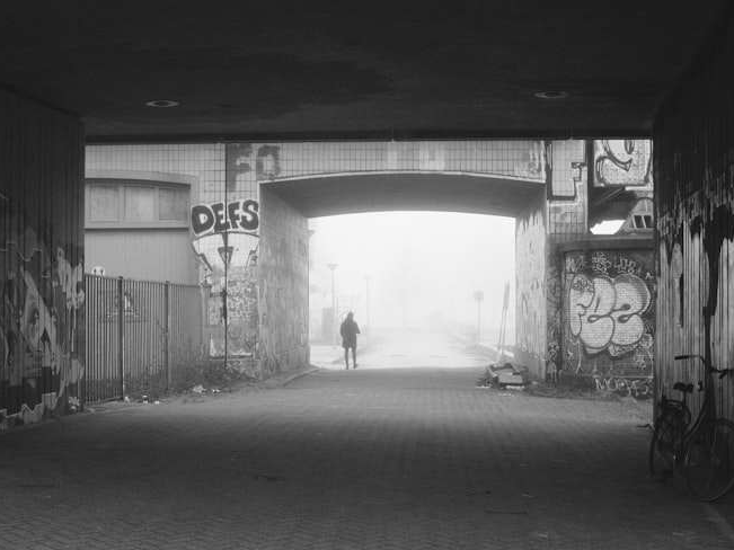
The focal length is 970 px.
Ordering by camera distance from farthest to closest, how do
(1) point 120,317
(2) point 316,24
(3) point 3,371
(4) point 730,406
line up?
(1) point 120,317 > (3) point 3,371 > (2) point 316,24 > (4) point 730,406

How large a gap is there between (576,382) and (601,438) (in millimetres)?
7456

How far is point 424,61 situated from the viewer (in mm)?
11043

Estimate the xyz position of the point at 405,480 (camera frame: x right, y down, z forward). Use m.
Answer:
(0.35, 1.90, 8.92)

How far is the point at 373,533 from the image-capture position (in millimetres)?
6750

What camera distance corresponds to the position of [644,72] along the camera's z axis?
1125 centimetres

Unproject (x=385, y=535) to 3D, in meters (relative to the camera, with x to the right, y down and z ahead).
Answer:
(0.13, 1.81, 6.68)

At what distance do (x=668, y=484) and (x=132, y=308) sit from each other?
11.9 m

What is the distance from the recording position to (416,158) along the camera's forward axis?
2183 cm

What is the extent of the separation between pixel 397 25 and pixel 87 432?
255 inches

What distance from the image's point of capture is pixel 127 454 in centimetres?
1051

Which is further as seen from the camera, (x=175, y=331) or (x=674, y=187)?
(x=175, y=331)

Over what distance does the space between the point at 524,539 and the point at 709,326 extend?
138 inches

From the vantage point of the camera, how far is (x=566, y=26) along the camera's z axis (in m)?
9.68

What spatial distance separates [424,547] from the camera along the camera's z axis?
6369 millimetres

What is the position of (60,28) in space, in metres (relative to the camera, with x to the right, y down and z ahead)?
(-3.08, -2.47, 9.99)

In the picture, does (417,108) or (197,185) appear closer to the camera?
(417,108)

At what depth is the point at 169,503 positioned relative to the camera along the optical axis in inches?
307

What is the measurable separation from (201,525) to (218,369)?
14594 millimetres

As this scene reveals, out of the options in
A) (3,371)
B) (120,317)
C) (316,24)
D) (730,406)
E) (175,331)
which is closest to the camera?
(730,406)

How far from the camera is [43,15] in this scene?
958cm

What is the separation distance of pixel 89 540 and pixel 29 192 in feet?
25.4

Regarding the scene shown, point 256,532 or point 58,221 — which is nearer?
point 256,532
